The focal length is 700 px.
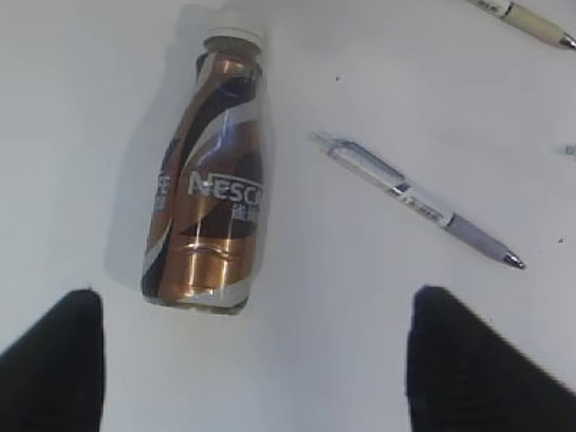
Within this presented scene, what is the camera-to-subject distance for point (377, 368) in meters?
0.43

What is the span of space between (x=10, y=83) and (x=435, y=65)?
0.26 m

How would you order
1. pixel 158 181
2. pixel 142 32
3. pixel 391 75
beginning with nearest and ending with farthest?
pixel 158 181 → pixel 142 32 → pixel 391 75

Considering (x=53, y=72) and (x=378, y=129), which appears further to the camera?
(x=378, y=129)

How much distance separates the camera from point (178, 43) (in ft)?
1.34

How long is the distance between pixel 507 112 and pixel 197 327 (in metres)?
0.23

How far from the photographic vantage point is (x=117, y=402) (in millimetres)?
398

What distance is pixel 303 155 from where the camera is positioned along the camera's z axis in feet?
1.39

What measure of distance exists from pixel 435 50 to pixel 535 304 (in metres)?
0.17

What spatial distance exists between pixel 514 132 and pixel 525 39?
0.06 meters

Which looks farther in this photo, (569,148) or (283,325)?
(569,148)

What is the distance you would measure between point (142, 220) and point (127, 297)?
4.4cm

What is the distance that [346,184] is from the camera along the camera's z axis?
428 millimetres

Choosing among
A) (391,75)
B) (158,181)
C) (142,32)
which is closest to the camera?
(158,181)

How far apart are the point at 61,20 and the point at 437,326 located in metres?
0.35

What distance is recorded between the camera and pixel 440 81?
17.40 inches

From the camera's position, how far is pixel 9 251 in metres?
0.39

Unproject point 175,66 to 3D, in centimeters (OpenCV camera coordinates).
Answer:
(-6.6, -8.8, 40.9)

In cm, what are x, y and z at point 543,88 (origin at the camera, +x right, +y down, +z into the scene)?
(16.2, -8.2, 45.6)

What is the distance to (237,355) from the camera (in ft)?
1.35

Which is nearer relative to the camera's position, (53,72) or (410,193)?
(53,72)

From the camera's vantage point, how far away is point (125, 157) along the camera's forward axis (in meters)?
0.40

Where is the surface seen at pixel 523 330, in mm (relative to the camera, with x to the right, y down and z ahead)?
(142, 68, 448)
